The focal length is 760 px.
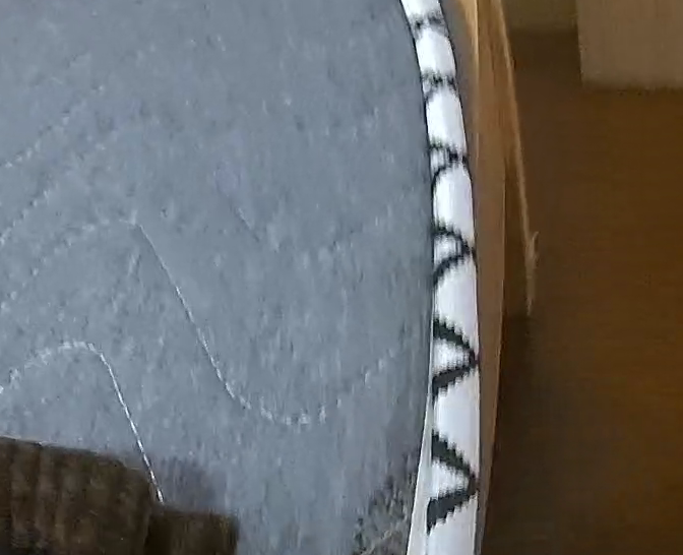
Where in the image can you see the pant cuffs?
(26, 514)

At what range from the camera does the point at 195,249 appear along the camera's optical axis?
0.234 metres

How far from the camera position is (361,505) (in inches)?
6.79

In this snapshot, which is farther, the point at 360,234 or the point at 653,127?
the point at 653,127

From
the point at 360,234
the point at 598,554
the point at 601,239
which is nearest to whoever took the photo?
the point at 360,234

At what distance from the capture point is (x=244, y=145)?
254 mm

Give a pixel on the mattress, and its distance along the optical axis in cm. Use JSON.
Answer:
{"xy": [37, 199], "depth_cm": 27.5}

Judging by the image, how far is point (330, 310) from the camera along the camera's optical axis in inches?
8.16

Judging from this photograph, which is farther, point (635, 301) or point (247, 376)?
point (635, 301)

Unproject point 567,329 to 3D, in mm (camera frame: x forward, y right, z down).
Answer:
(719, 222, 45)

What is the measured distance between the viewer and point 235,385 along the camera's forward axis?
0.202 metres

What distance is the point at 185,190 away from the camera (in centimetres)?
25.1

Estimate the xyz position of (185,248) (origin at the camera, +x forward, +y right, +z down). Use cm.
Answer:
(23.6, -4.9, -0.9)

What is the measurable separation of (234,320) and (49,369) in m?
0.063

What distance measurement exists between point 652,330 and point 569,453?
154 mm

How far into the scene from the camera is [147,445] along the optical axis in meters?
0.197

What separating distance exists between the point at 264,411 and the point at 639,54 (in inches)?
30.03

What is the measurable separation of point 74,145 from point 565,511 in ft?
1.703

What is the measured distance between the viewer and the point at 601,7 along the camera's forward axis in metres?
0.759
